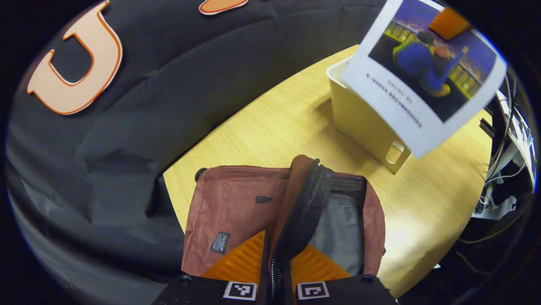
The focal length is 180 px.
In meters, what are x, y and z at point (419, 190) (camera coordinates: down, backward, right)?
(0.096, -0.308, 0.362)

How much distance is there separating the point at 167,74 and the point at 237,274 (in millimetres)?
462

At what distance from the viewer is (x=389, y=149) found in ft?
1.038

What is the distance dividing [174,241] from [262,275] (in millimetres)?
563

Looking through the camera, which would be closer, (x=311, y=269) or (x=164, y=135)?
(x=311, y=269)

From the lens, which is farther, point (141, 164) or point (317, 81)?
point (317, 81)

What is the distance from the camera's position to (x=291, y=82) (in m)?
0.641

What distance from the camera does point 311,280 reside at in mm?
68

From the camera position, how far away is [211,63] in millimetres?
391

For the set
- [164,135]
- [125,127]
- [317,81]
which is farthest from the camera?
[317,81]

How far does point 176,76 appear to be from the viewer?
1.190 feet

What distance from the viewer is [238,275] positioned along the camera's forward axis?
7.2cm

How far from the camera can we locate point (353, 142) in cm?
43.4

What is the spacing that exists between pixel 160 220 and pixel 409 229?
2.345 ft

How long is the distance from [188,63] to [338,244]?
0.569 meters

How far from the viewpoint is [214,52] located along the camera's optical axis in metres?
0.369

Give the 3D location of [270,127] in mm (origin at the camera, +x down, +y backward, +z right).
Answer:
(-89, -548, 0)

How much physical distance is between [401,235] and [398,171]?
0.175m

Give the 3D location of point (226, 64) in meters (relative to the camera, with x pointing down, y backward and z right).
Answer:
(-0.275, -0.423, -0.119)

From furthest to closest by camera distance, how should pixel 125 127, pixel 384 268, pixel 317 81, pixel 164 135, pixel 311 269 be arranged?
pixel 317 81
pixel 164 135
pixel 125 127
pixel 384 268
pixel 311 269

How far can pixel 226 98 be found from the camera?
529 millimetres

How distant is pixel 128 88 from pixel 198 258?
466mm

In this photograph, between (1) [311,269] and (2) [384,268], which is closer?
(1) [311,269]
